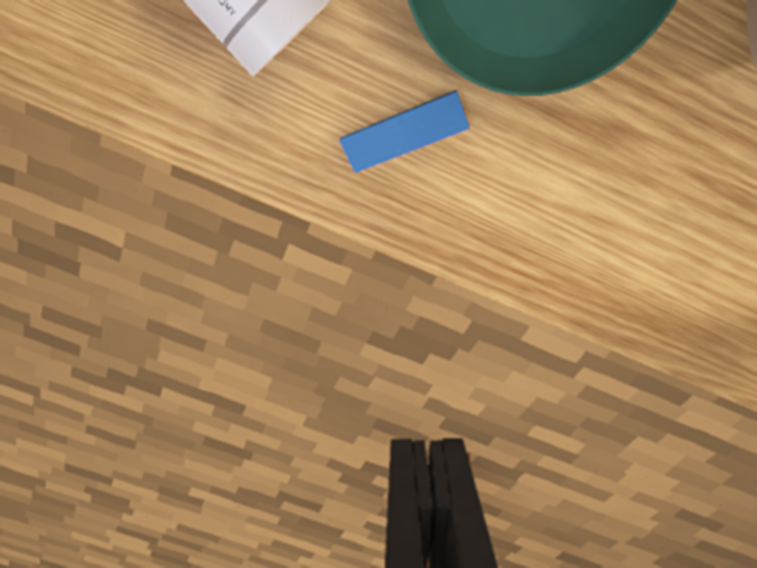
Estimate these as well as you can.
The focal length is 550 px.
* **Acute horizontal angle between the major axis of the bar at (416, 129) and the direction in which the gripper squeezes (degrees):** 24
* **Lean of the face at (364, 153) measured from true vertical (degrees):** 90
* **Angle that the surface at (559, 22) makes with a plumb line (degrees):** 90
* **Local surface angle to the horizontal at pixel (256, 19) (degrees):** 3
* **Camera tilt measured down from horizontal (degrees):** 56
